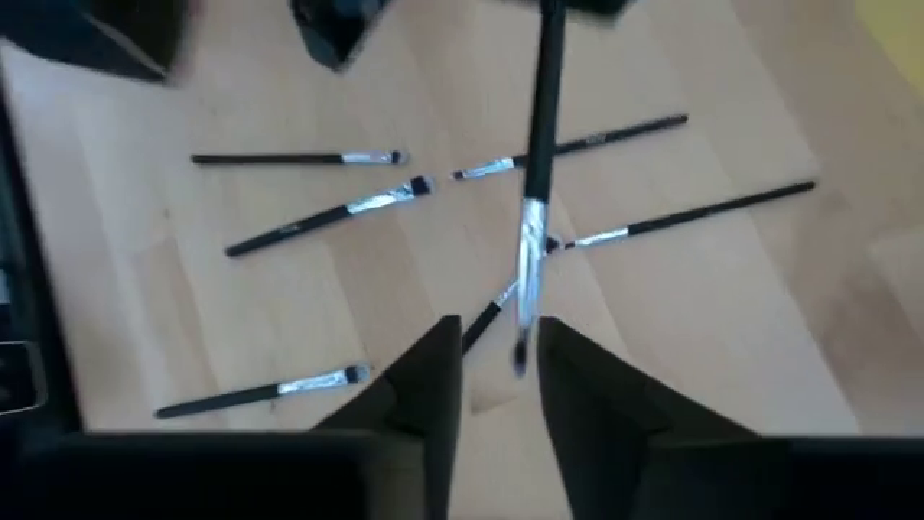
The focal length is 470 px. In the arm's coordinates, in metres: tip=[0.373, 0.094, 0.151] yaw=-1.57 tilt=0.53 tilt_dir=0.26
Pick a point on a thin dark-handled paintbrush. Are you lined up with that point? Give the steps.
Thin dark-handled paintbrush: at (415, 188)
Where the gripper would land: (520, 331)
Gap right in the picture ~ -0.063 m
Gap up in the picture ~ 0.085 m
Picture right, in the arm's axes = (cos(yaw), sin(yaw)) = (cos(-1.57), sin(-1.57)) = (0.001, -1.000)
Picture up, in the arm's axes = (-sin(yaw), cos(yaw)) = (1.000, 0.001)
Move = gap right * picture right + gap up * picture up = -0.063 * (0.001, -1.000) + 0.085 * (1.000, 0.001) = (0.085, 0.063) m
New position = tip + move = (0.373, 0.094) + (0.085, 0.063) = (0.458, 0.157) m
Distance to move = sqrt(0.085**2 + 0.063**2) = 0.106 m
Lined up (within 0.02 m)? 0.106 >= 0.02, so no
